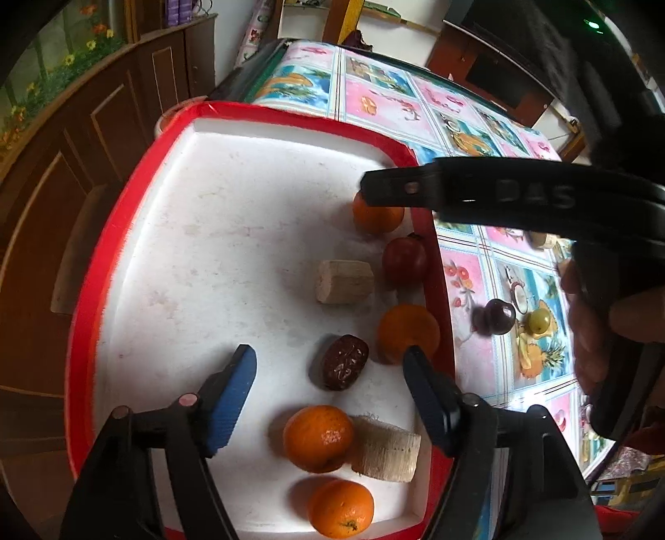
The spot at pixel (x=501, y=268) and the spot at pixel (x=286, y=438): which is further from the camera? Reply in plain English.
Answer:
It's the spot at pixel (x=501, y=268).
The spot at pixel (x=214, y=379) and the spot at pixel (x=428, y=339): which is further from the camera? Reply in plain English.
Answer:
It's the spot at pixel (x=428, y=339).
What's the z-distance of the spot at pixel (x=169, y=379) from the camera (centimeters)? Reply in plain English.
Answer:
The spot at pixel (x=169, y=379) sits about 11.0 centimeters away.
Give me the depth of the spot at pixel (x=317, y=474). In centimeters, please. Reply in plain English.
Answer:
11.0 centimeters.
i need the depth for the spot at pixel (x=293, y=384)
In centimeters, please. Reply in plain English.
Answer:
Somewhere near 12.8 centimeters.
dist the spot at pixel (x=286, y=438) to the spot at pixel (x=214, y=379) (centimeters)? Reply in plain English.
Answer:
roughly 4.2 centimeters
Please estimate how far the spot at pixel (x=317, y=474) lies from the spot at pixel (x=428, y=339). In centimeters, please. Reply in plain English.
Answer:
roughly 9.6 centimeters
